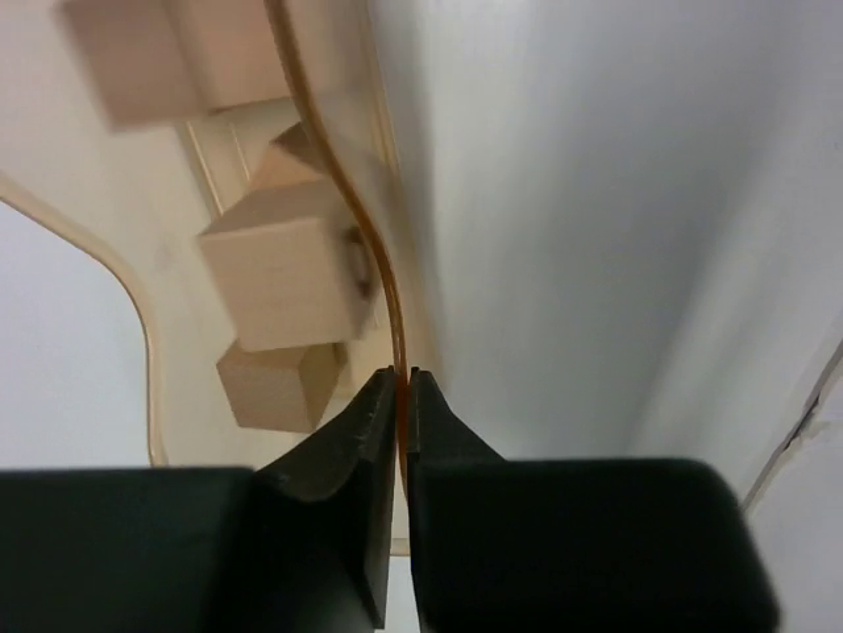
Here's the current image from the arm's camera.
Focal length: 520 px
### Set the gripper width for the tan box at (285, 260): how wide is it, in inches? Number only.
1.6

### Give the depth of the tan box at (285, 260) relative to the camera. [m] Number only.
0.138

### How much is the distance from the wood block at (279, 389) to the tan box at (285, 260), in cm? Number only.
5.3

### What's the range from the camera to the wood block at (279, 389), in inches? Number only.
6.8

